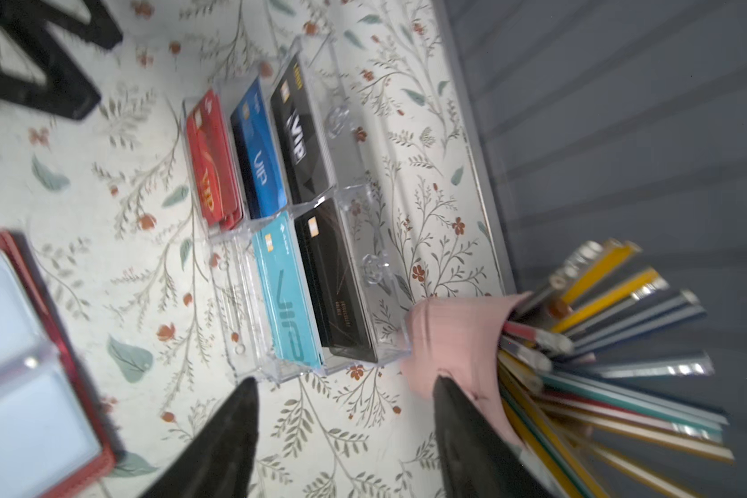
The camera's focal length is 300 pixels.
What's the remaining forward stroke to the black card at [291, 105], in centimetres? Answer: 15.2 cm
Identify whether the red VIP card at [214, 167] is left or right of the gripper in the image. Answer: left
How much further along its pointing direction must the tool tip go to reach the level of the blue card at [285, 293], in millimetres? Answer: 95 mm
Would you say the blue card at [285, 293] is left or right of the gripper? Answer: left
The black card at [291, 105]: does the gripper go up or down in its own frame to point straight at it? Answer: up
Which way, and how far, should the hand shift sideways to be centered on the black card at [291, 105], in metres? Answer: 0.036 m to the left
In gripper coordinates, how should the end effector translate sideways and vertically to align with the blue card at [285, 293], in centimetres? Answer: 3.9 cm to the left; 4.0 cm down
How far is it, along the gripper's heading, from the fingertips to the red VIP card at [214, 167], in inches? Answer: 5.9 in
